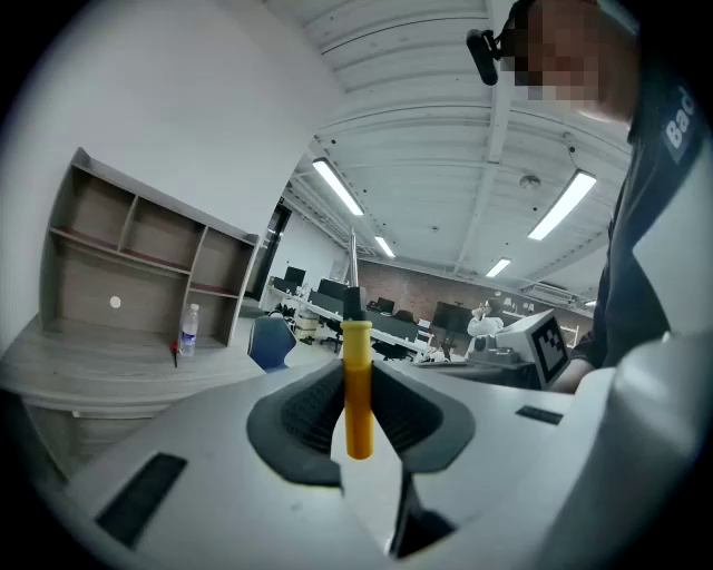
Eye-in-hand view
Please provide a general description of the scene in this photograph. The photograph is a wide-angle view of an office-like room with a white ceiling, strip lights, and rows of desks with monitors in the background. A gripper is in the foreground, a wooden desk with a shelving unit stands on the left, and a person in dark clothing is on the right. The person's face is obscured by pixelation.
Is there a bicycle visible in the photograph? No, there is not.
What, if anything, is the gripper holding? The gripper is holding a screwdriver with a yellow-orange handle.
I need to know which of the yellow handle at pixel (358, 345) and the point at (263, 219) is farther from the camera. the point at (263, 219)
